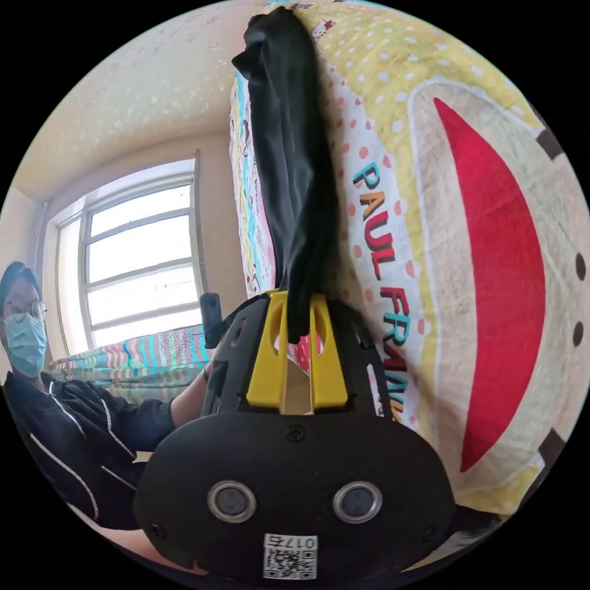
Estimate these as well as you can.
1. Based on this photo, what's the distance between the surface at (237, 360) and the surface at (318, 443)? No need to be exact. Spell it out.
Two inches
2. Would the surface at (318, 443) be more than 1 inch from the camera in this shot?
Yes
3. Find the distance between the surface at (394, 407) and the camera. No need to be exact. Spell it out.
Four inches
